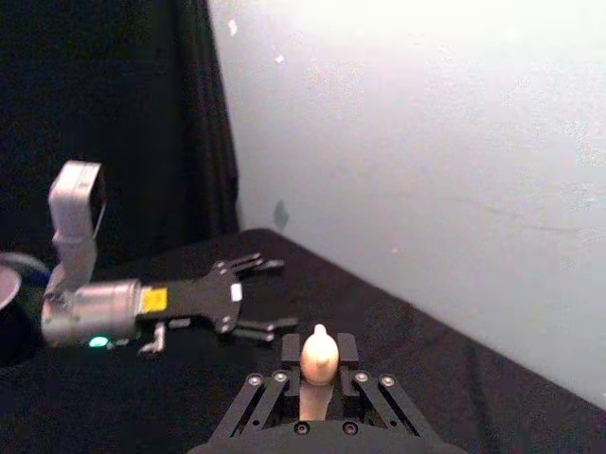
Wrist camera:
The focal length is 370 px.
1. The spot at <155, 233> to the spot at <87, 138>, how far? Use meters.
Just about 0.268m.
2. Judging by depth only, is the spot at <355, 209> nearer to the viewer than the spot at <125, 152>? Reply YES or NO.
YES
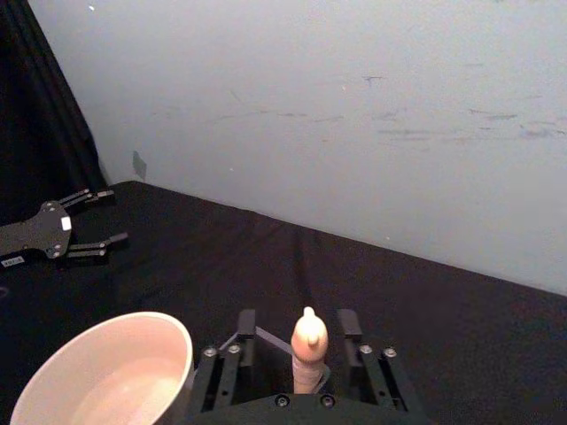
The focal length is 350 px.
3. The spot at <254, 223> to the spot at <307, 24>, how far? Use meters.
Just about 0.309m.
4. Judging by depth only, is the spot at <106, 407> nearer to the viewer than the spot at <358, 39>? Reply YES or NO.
YES
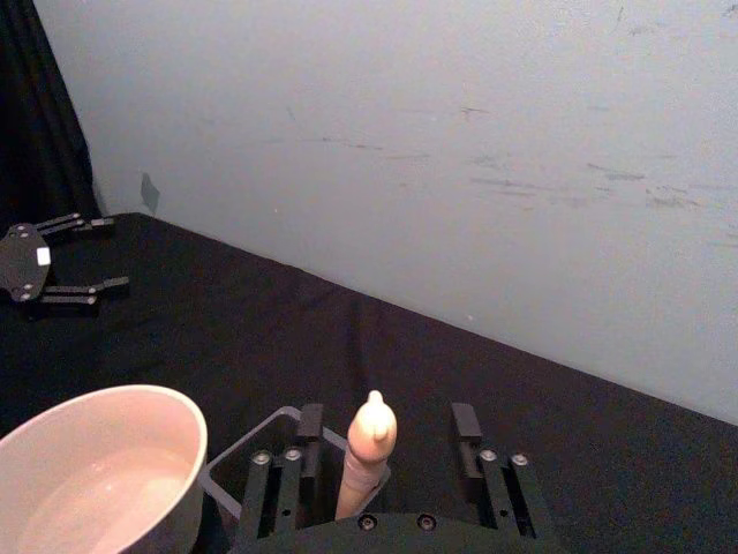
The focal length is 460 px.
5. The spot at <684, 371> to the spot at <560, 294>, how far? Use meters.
Just about 0.111m.
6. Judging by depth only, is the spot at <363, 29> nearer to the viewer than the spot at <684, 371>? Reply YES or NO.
NO
